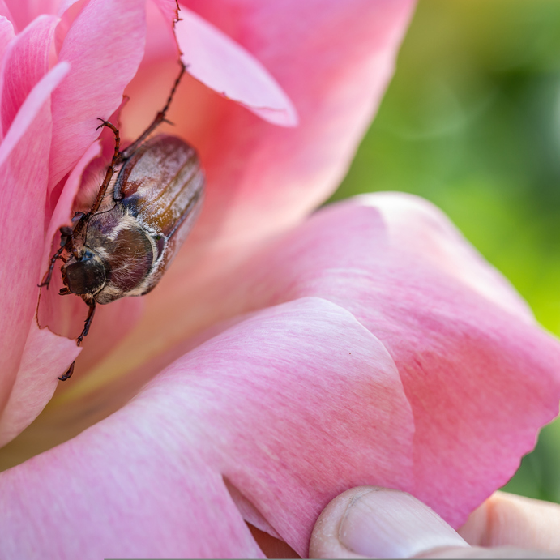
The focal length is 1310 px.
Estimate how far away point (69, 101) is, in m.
0.153
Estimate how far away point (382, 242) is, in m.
0.179
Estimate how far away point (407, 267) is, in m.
0.175
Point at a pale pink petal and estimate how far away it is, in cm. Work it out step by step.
Location: (416, 323)
Edges: (177, 279), (558, 404)
Span in the image = sqrt((558 - 177)**2 + (404 - 279)**2) = 401 px
Physical span ~ 5.2 cm
Distance from the camera = focal length * physical span / span in the image = 1310 * 5.2 / 401 = 17.0 cm
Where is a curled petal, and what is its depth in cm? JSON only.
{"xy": [105, 56], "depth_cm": 15.1}
